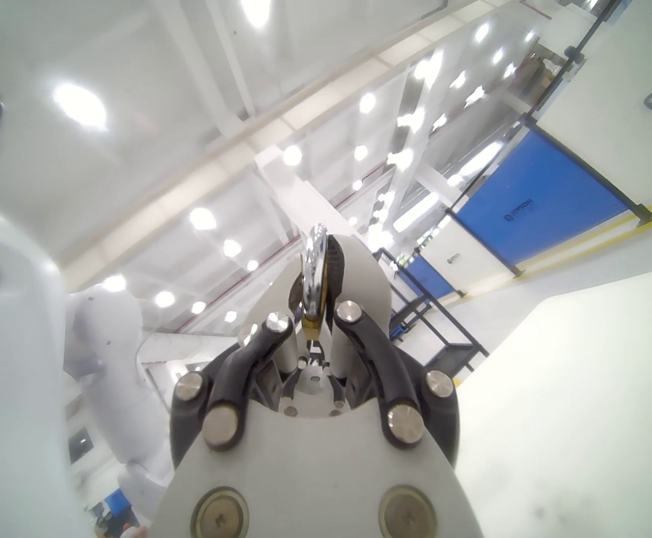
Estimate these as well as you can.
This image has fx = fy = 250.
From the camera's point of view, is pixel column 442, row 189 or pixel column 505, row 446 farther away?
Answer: Pixel column 442, row 189
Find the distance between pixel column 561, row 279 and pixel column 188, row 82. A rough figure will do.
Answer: ~3.8 m
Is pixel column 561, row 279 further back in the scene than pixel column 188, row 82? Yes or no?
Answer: No
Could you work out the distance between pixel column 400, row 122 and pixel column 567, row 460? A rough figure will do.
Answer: ~5.3 m
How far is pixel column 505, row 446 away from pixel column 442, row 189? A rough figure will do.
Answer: ~5.6 m
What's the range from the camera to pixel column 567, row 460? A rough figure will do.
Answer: ~0.2 m
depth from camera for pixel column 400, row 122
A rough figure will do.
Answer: ~4.6 m
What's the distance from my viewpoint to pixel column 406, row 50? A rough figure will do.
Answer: ~3.2 m
